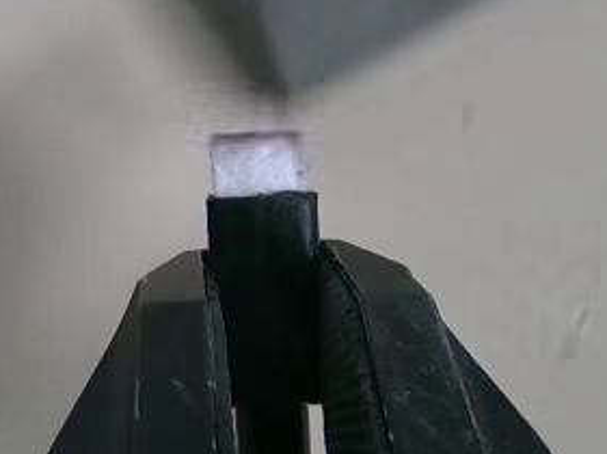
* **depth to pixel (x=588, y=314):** 17.7 centimeters
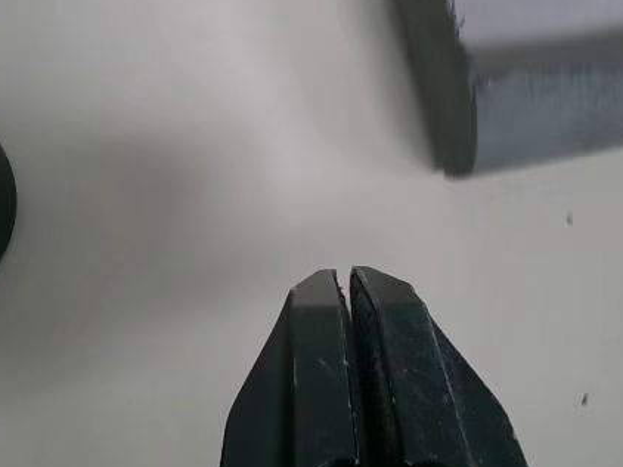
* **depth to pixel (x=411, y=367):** 6.8 centimeters
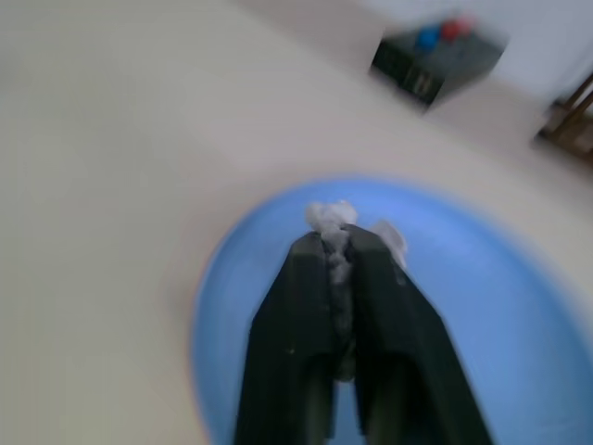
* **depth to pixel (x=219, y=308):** 16.9 centimeters
